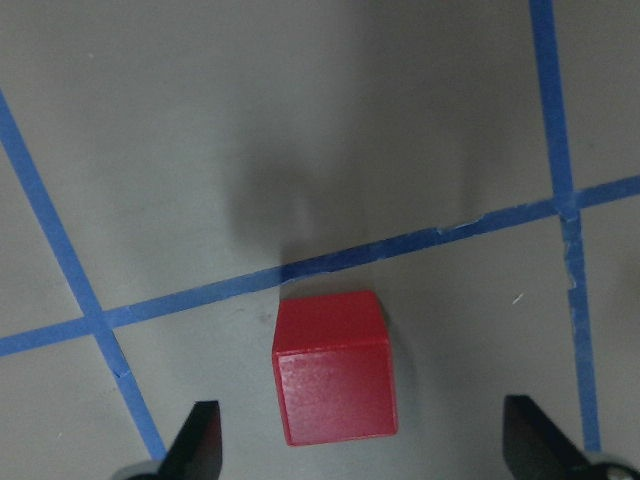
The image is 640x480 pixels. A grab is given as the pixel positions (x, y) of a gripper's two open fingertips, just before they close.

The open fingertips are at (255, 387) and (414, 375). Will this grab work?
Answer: Yes

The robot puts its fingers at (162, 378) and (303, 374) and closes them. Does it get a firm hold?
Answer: No

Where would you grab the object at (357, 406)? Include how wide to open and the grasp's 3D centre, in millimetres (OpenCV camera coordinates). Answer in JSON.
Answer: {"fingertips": [[257, 363], [408, 349]], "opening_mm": 73, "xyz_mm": [2, 57, 226]}

